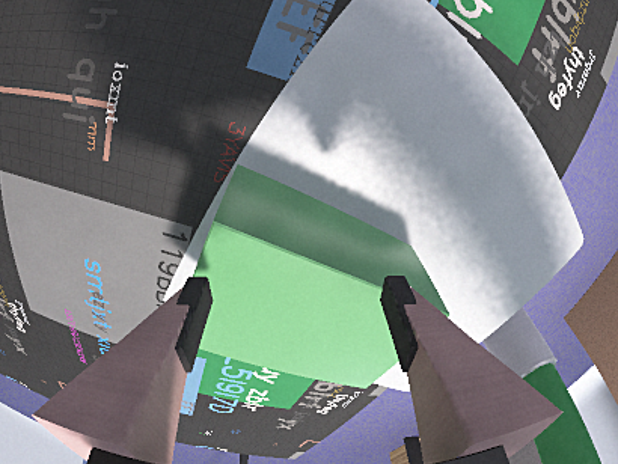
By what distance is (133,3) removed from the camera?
0.10m

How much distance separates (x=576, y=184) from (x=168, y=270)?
5.118 feet

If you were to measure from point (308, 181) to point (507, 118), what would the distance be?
0.13m

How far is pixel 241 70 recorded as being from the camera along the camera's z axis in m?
0.13

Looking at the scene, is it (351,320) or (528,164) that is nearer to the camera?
(351,320)

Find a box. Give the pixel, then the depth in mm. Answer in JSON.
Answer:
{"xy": [302, 283], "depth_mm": 119}

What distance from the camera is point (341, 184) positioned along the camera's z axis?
0.17 metres

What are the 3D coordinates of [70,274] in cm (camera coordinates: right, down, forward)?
(-19.4, 3.1, 18.5)

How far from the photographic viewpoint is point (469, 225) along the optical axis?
188mm

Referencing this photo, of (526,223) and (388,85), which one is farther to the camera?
(526,223)

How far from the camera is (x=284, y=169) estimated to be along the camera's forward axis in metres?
0.16

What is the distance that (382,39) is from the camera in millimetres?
126

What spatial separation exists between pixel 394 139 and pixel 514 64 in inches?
3.76

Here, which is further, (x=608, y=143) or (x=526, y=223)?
(x=608, y=143)

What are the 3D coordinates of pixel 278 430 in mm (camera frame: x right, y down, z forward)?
(-42, 274, 347)

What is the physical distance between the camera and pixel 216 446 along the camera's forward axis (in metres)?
0.39

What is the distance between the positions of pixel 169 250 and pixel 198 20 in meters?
0.14

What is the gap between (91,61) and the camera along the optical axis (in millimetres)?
113
